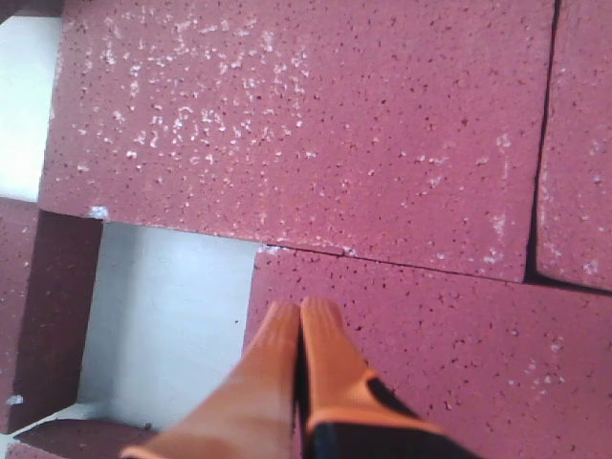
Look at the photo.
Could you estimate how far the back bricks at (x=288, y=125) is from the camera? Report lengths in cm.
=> 21.2 centimeters
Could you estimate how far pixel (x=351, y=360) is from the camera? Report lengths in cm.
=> 8.7 centimeters
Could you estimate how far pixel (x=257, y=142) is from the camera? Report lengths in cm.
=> 21.6 centimeters
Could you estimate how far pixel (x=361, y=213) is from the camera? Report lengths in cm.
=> 20.0 centimeters
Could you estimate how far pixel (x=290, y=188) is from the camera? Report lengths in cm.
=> 21.0 centimeters
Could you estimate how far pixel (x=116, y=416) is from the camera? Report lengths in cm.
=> 28.0 centimeters
